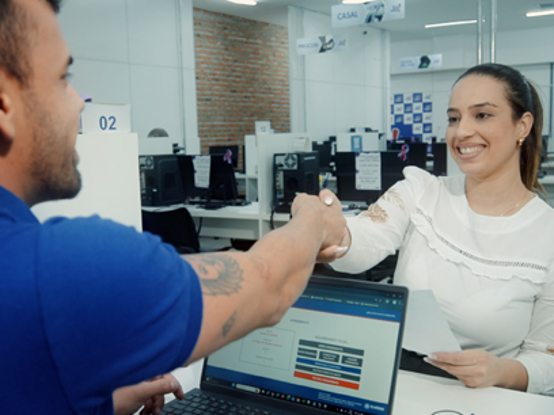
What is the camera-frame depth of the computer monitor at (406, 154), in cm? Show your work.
Opposite edges: (386, 158), (427, 155)
True span across the line of sight ≈ 43.5 cm
Span in the image = sqrt((427 - 386)^2 + (158 - 155)^2) = 41 px
Focal length ≈ 610 px
Distance = focal length * true span / span in the image = 610 * 43.5 / 41 = 647.2 cm
